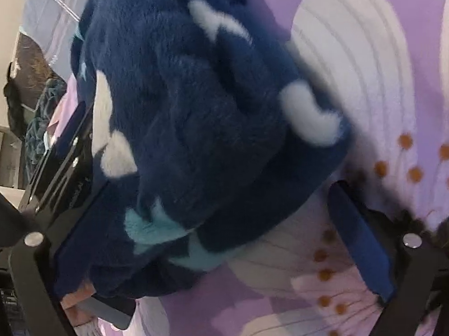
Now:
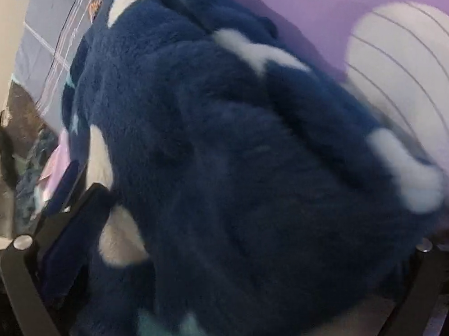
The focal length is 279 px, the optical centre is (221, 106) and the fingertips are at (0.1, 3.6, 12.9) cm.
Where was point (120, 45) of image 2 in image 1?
[119, 11]
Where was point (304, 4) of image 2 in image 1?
out of view
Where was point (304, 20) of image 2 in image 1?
out of view
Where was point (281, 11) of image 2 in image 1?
out of view
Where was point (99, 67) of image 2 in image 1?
[103, 25]
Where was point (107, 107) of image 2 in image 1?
[110, 56]
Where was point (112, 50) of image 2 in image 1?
[113, 14]
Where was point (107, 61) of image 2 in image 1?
[110, 21]
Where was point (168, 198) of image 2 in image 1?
[150, 121]
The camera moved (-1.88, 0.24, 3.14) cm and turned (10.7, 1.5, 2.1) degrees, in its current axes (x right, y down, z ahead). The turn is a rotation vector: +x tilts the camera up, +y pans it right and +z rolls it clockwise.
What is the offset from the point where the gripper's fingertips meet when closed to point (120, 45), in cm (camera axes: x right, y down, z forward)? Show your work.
Match in image 1: (119, 11)
Lens distortion: too large to triangulate
Depth ~ 11.0 cm
Right of the camera ~ -4.3 cm
Down from the camera ~ -2.6 cm
Offset = (right, down, depth) - fingertips = (-4.3, -2.6, 11.0) - (0.1, 3.6, 12.9) = (-4.4, -6.2, -1.9) cm
Would the fingertips close on that exact spot? no
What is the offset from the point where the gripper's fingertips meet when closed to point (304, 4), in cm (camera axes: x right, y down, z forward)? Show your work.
Match in image 1: out of view, so can't triangulate
Depth ~ 12.3 cm
Right of the camera ~ 4.0 cm
Down from the camera ~ -4.9 cm
Offset = (right, down, depth) - fingertips = (4.0, -4.9, 12.3) - (0.1, 3.6, 12.9) = (3.9, -8.5, -0.6) cm
Would the fingertips close on that exact spot? no
